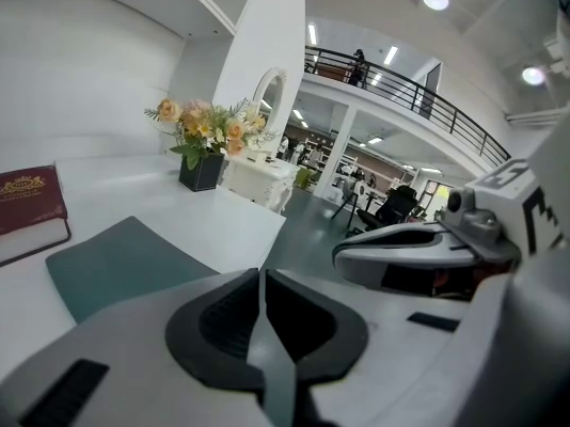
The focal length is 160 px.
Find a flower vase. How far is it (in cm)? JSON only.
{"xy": [202, 171], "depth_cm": 43.6}
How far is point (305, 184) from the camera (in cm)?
462.9
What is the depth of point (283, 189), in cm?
137.7
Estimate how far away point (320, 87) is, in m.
3.44
